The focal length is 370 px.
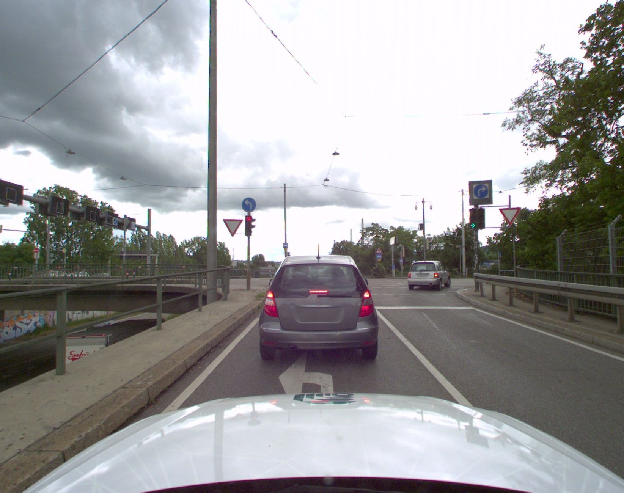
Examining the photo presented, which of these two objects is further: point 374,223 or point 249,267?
point 374,223

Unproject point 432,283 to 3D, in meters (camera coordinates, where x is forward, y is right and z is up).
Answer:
(16.98, 5.63, -1.72)

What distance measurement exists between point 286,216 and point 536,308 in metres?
39.1

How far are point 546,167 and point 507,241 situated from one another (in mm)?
30029

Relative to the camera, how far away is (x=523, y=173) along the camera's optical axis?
1930 centimetres

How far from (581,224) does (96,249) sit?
84.7 meters

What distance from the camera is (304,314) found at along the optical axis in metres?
5.25

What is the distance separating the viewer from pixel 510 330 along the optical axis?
7.48 m

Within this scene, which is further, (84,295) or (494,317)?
(84,295)

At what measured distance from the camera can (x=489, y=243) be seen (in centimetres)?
5125

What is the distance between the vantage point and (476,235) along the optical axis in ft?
160

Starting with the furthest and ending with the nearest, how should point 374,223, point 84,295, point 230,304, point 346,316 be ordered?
1. point 374,223
2. point 84,295
3. point 230,304
4. point 346,316

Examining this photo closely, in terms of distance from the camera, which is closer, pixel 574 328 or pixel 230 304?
pixel 574 328

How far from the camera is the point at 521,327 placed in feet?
25.1

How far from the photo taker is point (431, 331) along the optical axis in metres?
7.38

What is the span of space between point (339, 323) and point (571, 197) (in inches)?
668

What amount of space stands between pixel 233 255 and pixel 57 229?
51.0 metres

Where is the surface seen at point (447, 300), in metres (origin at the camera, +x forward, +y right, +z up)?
(12.95, 4.84, -1.91)

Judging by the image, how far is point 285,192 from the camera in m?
47.1

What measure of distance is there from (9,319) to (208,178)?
43453mm

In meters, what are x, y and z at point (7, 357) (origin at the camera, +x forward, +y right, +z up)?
(32.83, -26.86, -9.71)

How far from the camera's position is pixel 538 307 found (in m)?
9.27

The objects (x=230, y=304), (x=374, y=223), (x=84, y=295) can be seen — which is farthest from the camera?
(x=374, y=223)
